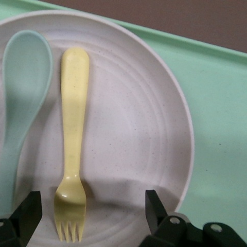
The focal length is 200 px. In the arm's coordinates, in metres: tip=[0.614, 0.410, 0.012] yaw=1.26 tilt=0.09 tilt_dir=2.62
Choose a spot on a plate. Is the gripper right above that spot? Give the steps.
Plate: pixel (147, 133)
Where the gripper would land: (93, 195)
Error right in the image ≈ 0.046 m
Error up in the image ≈ 0.050 m
Image right, in the arm's axes = (cos(yaw), sin(yaw)) = (cos(1.26), sin(1.26)) = (0.306, 0.952)
Image up, in the arm's axes = (-sin(yaw), cos(yaw)) = (-0.952, 0.306)
Move = error right * image right + error up * image up = 0.046 * (0.306, 0.952) + 0.050 * (-0.952, 0.306) = (-0.034, 0.059) m
Target = tip + move = (0.614, 0.410) + (-0.034, 0.059) = (0.580, 0.469) m
Length of the move = sqrt((-0.034)^2 + 0.059^2) = 0.068 m
Lined up (within 0.02 m)? 0.068 >= 0.02, so no
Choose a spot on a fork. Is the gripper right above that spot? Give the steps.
Fork: pixel (72, 144)
Where the gripper would land: (93, 195)
Error right in the image ≈ -0.016 m
Error up in the image ≈ 0.044 m
Image right, in the arm's axes = (cos(yaw), sin(yaw)) = (cos(1.26), sin(1.26)) = (0.306, 0.952)
Image up, in the arm's axes = (-sin(yaw), cos(yaw)) = (-0.952, 0.306)
Move = error right * image right + error up * image up = -0.016 * (0.306, 0.952) + 0.044 * (-0.952, 0.306) = (-0.047, -0.002) m
Target = tip + move = (0.614, 0.410) + (-0.047, -0.002) = (0.567, 0.408) m
Length of the move = sqrt((-0.047)^2 + (-0.002)^2) = 0.047 m
Lined up (within 0.02 m)? 0.047 >= 0.02, so no
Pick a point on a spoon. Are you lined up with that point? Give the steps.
Spoon: pixel (18, 113)
Where the gripper would land: (93, 195)
Error right in the image ≈ -0.057 m
Error up in the image ≈ 0.069 m
Image right, in the arm's axes = (cos(yaw), sin(yaw)) = (cos(1.26), sin(1.26)) = (0.306, 0.952)
Image up, in the arm's axes = (-sin(yaw), cos(yaw)) = (-0.952, 0.306)
Move = error right * image right + error up * image up = -0.057 * (0.306, 0.952) + 0.069 * (-0.952, 0.306) = (-0.083, -0.033) m
Target = tip + move = (0.614, 0.410) + (-0.083, -0.033) = (0.531, 0.377) m
Length of the move = sqrt((-0.083)^2 + (-0.033)^2) = 0.089 m
Lined up (within 0.02 m)? 0.089 >= 0.02, so no
